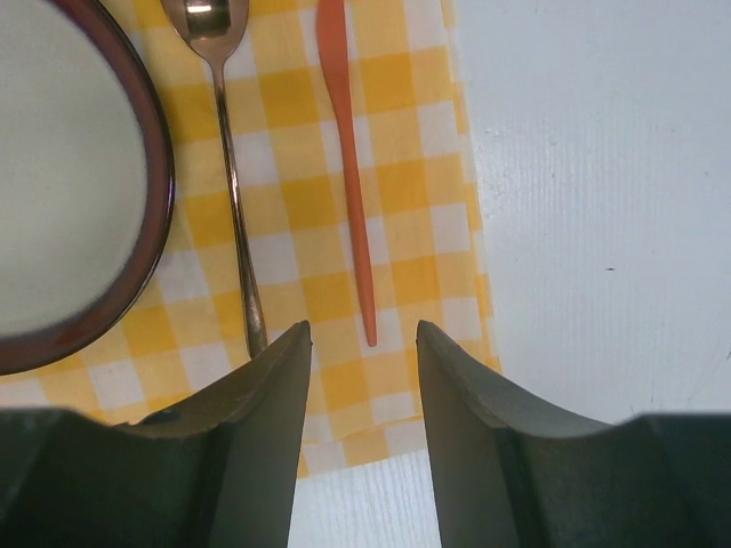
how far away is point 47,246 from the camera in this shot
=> 21.6cm
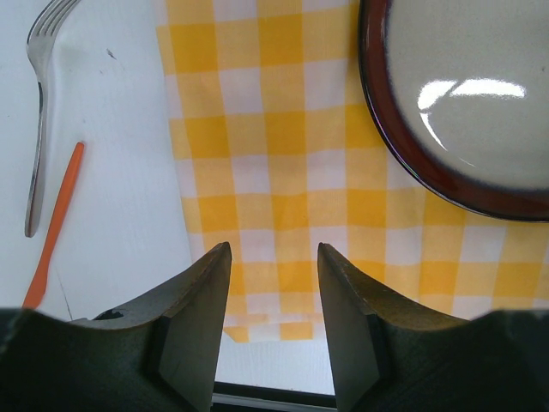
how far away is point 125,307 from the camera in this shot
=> 8.0cm
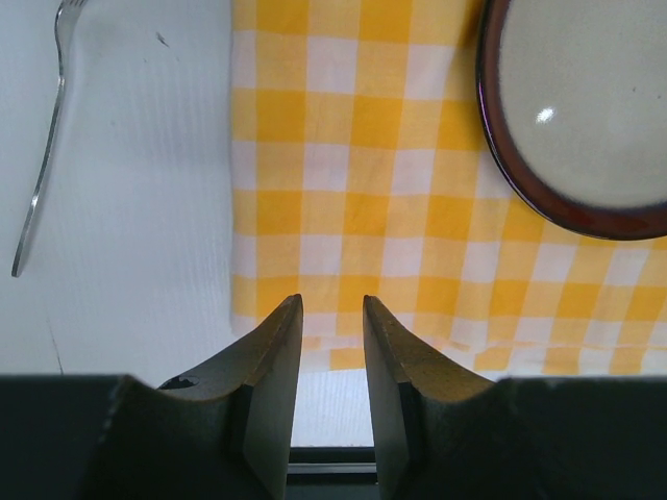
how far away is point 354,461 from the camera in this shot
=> 31.1cm
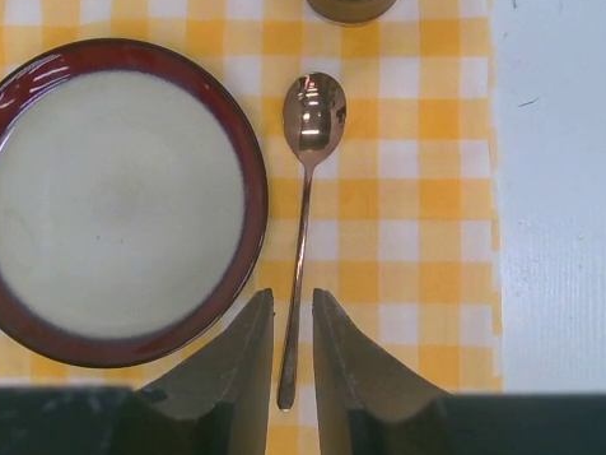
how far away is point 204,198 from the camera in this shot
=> 31.2cm
